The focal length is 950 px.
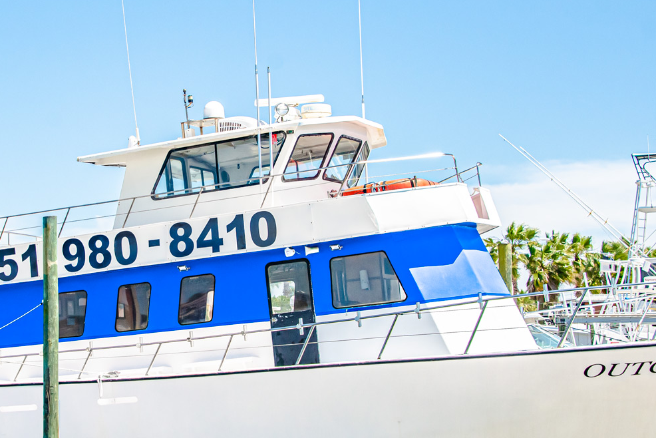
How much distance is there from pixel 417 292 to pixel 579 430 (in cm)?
219

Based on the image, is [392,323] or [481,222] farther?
[481,222]

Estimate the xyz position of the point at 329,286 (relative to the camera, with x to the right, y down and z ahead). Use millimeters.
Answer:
(5, 789, 11282)

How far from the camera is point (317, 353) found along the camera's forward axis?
1106 cm

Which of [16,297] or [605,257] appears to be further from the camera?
[605,257]

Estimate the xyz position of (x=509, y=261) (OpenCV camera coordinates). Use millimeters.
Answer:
(2779, 649, 15310)

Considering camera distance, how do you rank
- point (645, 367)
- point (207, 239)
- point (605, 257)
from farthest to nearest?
point (605, 257) → point (207, 239) → point (645, 367)

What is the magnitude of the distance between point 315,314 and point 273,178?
189 centimetres

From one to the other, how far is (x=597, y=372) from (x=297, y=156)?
450 cm

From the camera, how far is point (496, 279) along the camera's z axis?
11.7 m

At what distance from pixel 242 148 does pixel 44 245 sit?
2.95m

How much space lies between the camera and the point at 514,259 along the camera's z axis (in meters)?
32.5

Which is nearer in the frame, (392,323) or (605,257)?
(392,323)

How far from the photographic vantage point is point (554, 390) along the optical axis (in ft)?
32.5

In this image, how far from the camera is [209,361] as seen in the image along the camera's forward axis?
11.4 m

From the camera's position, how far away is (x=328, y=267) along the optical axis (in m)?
11.3

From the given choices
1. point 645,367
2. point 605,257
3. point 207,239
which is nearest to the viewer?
point 645,367

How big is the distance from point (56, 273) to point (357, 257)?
348cm

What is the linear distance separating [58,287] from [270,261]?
8.87 ft

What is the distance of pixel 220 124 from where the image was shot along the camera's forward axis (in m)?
12.6

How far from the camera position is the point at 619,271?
86.4ft

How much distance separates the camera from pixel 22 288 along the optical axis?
1242 cm

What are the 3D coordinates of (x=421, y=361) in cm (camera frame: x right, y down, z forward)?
(95, 147, 1011)
